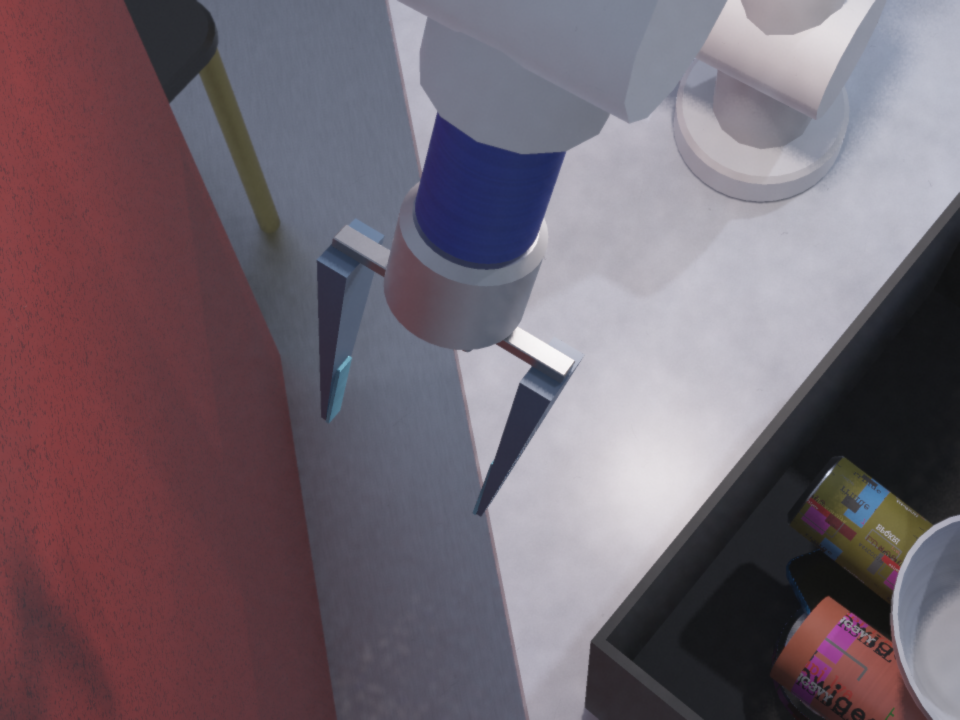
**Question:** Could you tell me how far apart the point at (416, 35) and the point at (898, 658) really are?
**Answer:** 60.3 cm

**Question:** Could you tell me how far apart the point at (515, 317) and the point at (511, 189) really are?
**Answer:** 8.1 cm

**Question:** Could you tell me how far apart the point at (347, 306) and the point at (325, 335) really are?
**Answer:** 2.4 cm

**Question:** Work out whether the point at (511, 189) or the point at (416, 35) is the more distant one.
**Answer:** the point at (416, 35)

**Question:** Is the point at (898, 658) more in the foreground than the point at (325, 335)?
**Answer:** no

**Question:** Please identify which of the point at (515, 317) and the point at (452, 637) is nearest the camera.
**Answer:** the point at (515, 317)

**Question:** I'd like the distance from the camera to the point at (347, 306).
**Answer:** 71.5 cm

